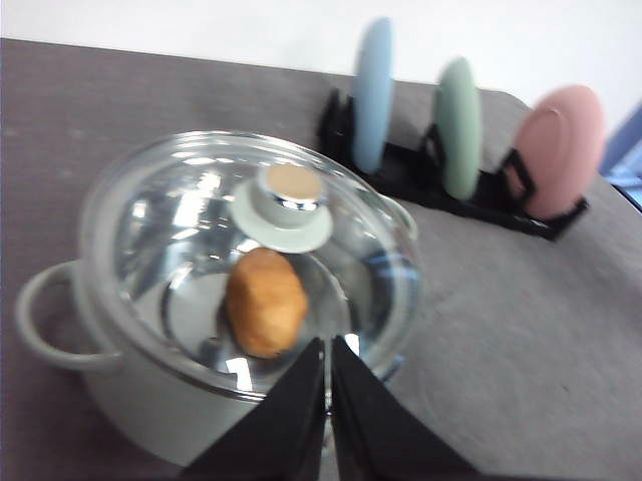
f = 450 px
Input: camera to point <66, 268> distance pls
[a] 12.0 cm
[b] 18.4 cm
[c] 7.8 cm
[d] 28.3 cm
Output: [d]
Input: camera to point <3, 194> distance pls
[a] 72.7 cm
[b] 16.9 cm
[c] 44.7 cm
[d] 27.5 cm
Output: [c]
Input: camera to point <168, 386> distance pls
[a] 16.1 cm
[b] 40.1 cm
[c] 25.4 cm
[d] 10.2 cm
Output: [c]
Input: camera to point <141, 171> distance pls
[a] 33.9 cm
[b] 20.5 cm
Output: [a]
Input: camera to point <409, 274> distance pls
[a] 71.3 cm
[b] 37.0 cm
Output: [b]
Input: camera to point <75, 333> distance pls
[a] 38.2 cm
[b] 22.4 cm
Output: [a]
